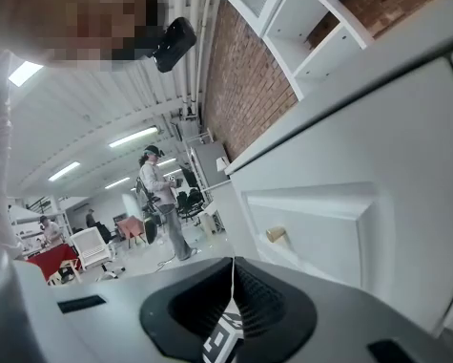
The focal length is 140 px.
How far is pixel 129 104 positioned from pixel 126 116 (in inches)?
15.15

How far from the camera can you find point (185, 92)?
93.39 inches

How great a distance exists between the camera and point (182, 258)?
1705 millimetres

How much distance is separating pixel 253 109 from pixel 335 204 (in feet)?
4.701

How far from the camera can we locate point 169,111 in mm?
2972

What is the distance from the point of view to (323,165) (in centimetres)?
9.4

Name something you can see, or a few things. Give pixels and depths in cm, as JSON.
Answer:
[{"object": "panelled cupboard door", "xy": [333, 231], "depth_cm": 10.4}]

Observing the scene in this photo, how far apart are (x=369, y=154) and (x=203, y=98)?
10.780 ft

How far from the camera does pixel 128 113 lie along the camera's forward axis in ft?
8.811

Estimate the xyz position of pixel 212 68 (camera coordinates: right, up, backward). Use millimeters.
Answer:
(-214, 1637, -1807)

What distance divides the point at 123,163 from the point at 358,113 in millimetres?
5035

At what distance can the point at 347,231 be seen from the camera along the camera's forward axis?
8.8cm

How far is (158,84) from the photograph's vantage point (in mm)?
2326

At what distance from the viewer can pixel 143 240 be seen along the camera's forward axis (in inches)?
150.86

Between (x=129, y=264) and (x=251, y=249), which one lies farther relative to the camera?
(x=129, y=264)

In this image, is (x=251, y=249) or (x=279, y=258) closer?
(x=279, y=258)

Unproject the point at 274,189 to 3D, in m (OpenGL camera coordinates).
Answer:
(0.067, -0.011, -0.191)

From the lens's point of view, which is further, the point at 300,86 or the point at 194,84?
the point at 194,84
